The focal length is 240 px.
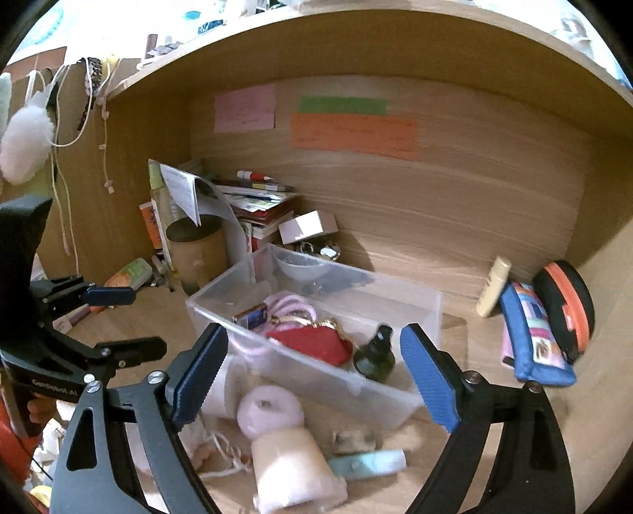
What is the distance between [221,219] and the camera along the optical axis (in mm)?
361

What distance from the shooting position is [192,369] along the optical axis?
7.5 cm

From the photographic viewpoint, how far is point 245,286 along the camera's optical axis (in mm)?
327

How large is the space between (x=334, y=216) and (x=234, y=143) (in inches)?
9.72

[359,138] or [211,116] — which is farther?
[211,116]

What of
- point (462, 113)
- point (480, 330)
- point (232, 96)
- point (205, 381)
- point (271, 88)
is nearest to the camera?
point (205, 381)

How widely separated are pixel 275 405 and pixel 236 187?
335mm

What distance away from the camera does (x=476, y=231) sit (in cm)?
32.3

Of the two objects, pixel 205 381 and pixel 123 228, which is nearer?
pixel 205 381

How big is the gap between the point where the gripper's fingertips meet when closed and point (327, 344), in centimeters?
10.8

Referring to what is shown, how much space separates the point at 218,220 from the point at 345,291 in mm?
221

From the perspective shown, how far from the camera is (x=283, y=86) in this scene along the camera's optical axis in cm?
33.3

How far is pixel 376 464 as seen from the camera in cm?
15.1

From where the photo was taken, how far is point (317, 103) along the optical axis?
0.33m

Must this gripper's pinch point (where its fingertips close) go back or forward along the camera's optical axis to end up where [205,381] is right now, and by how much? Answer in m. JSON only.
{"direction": "back", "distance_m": 0.048}

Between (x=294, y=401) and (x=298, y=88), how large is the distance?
1.414 feet

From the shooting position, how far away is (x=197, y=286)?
346 mm

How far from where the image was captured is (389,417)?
18.5cm

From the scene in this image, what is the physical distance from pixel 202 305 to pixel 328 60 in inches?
13.08

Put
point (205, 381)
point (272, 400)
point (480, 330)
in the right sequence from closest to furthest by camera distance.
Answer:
point (205, 381) → point (272, 400) → point (480, 330)

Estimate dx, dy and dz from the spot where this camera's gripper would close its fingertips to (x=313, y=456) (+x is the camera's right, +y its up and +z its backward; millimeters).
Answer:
(-1, -102, -6)

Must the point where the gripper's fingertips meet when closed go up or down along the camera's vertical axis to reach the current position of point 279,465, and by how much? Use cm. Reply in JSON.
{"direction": "down", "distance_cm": 10.0}

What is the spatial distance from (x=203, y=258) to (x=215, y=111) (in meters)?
0.32

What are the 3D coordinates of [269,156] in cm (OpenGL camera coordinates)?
(-8.0, 19.2, -40.8)

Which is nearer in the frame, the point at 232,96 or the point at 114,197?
the point at 114,197

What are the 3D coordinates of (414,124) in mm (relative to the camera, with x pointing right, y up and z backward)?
(147, 201, -292)

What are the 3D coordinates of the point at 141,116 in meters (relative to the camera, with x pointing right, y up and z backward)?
(-0.328, 0.280, -0.317)
